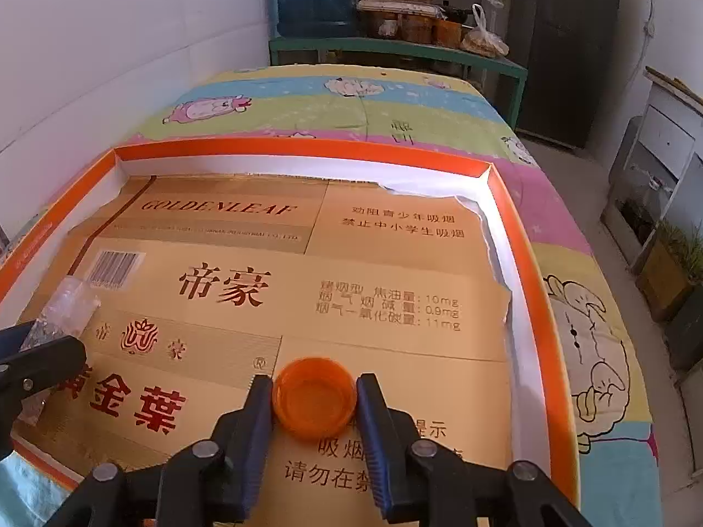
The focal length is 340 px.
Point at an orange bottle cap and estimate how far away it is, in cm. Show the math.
Position in the image: (316, 400)
Edges: (314, 356), (314, 444)
Apparent size = 444 - 356 = 88 px
True size ~ 3.3 cm
Distance = focal length * true size / apparent size = 340 * 3.3 / 88 = 12.8 cm
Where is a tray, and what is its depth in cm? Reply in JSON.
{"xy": [536, 298], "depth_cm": 12.8}
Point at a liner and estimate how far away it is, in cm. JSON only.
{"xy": [376, 298], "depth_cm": 15.6}
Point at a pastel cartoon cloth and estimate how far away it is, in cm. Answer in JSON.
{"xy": [597, 353], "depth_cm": 13.6}
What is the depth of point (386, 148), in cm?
20.5
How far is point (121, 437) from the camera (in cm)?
11.7
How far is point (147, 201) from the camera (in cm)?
22.3
